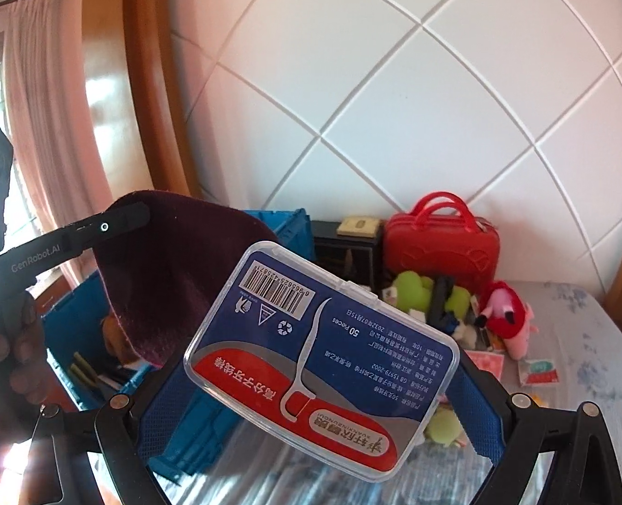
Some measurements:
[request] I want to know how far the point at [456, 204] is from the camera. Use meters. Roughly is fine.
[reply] Depth: 0.60 meters.
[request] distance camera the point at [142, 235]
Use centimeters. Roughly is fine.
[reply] The point at [142, 235] sits about 19 centimeters away.
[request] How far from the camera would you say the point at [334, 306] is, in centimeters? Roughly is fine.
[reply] It's 9 centimeters away.
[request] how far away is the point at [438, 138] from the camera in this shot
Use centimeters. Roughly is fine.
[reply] Somewhere near 64 centimeters.
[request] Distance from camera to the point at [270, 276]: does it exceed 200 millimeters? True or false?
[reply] False
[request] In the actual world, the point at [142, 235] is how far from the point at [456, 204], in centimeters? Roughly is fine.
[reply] Approximately 63 centimeters.
